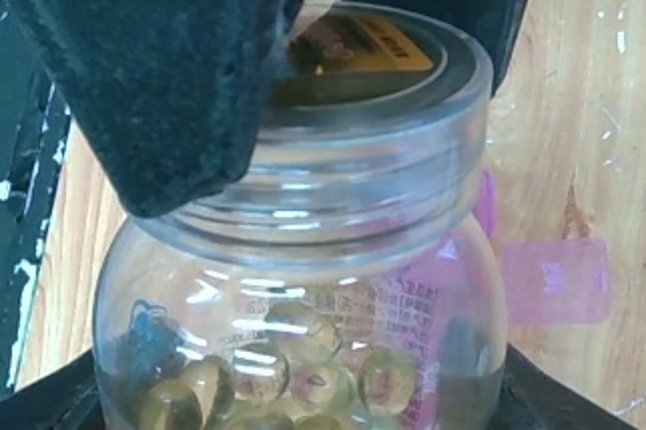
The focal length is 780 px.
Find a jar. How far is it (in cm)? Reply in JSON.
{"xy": [299, 330], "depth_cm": 7.7}
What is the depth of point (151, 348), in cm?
8.3
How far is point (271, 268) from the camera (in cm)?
7.5
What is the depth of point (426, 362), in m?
0.082
